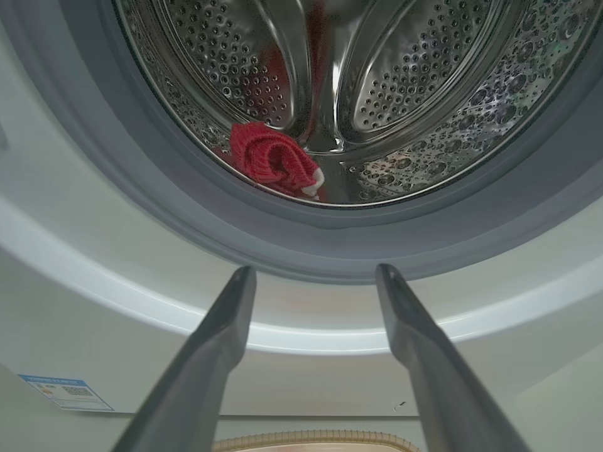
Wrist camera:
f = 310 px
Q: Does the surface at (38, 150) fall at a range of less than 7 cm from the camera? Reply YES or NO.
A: NO
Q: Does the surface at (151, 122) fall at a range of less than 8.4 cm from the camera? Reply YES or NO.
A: NO
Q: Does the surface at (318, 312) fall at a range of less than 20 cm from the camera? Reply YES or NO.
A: NO
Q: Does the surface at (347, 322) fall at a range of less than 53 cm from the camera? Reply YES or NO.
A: YES
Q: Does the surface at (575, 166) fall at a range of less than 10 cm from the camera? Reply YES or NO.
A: NO
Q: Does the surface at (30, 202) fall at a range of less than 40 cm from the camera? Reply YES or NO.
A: YES
